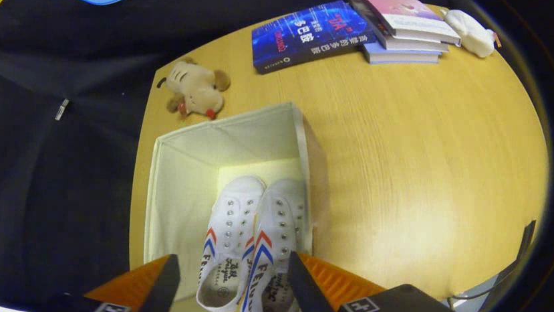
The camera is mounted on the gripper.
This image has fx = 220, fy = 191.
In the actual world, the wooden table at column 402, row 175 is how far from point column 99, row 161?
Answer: 110.5 cm
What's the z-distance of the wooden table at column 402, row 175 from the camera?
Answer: 29.3 cm
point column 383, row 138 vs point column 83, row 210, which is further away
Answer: point column 83, row 210
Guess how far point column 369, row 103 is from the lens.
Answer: 36.1 cm
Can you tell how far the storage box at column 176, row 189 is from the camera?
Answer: 30.0 cm
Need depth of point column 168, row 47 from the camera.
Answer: 67.2 cm
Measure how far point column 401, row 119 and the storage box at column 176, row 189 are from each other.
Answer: 38.9 cm
